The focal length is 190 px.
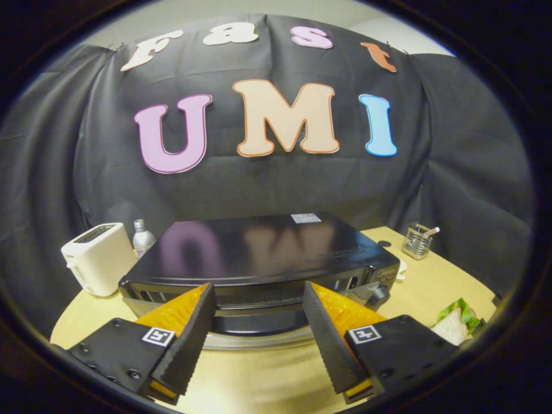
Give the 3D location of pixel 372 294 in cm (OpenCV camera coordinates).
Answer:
(12.2, 12.1, 18.7)

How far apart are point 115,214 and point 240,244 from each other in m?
0.679

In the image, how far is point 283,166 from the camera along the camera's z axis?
24.00 inches

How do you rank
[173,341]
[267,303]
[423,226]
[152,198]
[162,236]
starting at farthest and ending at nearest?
[152,198] > [423,226] > [162,236] > [267,303] > [173,341]

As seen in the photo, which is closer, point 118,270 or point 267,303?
point 267,303

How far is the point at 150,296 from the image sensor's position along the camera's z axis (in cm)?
14.6

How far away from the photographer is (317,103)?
55.5cm

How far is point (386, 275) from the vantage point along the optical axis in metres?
0.183

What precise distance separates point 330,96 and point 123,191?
0.878 meters

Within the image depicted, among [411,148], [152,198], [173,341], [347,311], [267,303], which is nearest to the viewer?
[173,341]

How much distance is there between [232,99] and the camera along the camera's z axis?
515 millimetres

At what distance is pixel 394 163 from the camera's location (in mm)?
670

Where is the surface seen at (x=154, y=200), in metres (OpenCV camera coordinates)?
(-0.441, -0.030, 0.586)

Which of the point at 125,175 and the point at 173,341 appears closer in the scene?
the point at 173,341

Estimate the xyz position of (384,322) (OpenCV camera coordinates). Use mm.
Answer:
(57, 66, 66)

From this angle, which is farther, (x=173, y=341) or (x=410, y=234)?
(x=410, y=234)

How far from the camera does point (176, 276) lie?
0.528 ft

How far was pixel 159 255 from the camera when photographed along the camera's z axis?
20.2 centimetres

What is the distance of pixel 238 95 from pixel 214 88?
0.094 meters

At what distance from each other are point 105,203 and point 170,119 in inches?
18.55

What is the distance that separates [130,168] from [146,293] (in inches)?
24.69

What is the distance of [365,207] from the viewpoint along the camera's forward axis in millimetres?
712

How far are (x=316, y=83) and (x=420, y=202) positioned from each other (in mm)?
842
